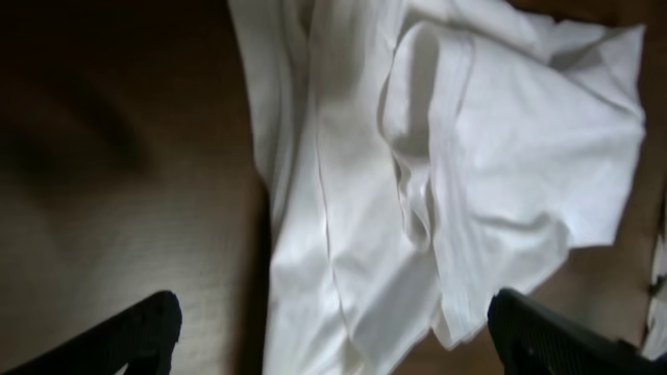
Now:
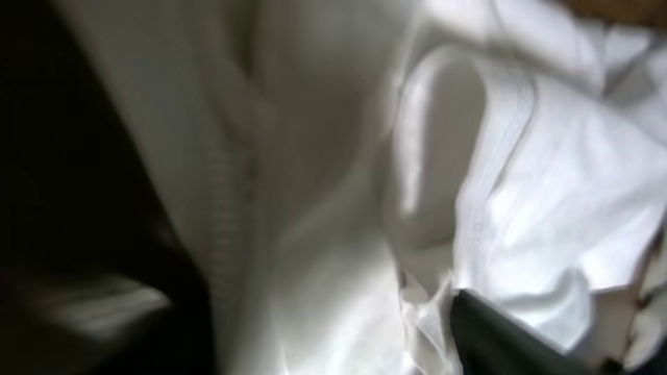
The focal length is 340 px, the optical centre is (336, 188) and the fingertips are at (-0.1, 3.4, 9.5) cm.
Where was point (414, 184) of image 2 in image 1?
[405, 113]
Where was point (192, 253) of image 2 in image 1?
[258, 139]
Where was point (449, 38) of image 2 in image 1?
[424, 17]
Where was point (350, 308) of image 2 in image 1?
[363, 183]
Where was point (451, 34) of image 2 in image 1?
[425, 15]
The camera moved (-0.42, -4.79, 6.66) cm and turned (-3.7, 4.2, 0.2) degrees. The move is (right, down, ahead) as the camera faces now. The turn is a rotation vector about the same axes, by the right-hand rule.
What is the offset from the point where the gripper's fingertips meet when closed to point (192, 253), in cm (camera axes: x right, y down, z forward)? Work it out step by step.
Match in image 1: (258, 139)
Lens distortion: small
Corrected for the turn = (258, 139) rotated by (3.7, -4.2, -0.2) degrees = (230, 115)
Shift in y = 115 - 253 = -138 px
Pixels from centre = 115 - 188 = -73 px
Depth = (focal length · move down - pixels from centre · move ahead) / shift = (340 · (-4.79) - (-73) · 6.66) / (-138) = (-1628.6 - (-486.18)) / (-138) = -1142.42 / (-138) = 8.3 cm
Right of the camera = (x - centre x) · depth / focal length = (192 - 336) · 8.3 / 340 = -3.5 cm
Down from the camera = (y - centre y) · depth / focal length = (253 - 188) · 8.3 / 340 = 1.6 cm
Offset = (right, down, depth) - fingertips = (-3.5, 1.6, 8.3) - (-0.1, 3.4, 9.5) = (-3.4, -1.8, -1.2) cm
Would the fingertips close on that exact spot? no
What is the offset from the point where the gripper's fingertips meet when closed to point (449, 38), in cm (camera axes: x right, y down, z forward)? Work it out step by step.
Match in image 1: (424, 17)
Lens distortion: small
Corrected for the turn = (424, 17) rotated by (3.7, -4.2, -0.2) degrees = (400, -9)
Shift in x = 400 - 449 = -49 px
Pixels from centre = 400 - 336 = 64 px
Depth = (focal length · move right - pixels from centre · move ahead) / shift = (340 · (-0.42) - 64 · 6.66) / (-49) = (-142.8 - 426.24) / (-49) = -569.04 / (-49) = 11.6 cm
Right of the camera = (x - centre x) · depth / focal length = (449 - 336) · 11.6 / 340 = 3.9 cm
Down from the camera = (y - centre y) · depth / focal length = (38 - 188) · 11.6 / 340 = -5.1 cm
Offset = (right, down, depth) - fingertips = (3.9, -5.1, 11.6) - (-0.1, 3.4, 9.5) = (4.0, -8.5, 2.1) cm
Would the fingertips close on that exact spot? no
